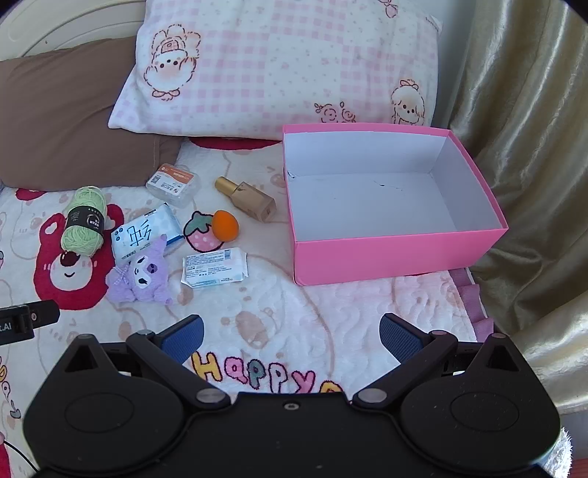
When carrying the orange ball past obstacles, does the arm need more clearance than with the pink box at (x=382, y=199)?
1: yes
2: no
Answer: 2
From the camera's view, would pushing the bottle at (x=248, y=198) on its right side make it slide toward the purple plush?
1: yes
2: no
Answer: 1
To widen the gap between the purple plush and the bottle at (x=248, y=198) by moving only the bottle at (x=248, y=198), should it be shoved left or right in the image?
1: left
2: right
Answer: 2
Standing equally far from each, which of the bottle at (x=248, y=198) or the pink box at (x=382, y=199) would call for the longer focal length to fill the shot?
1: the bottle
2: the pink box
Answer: 1
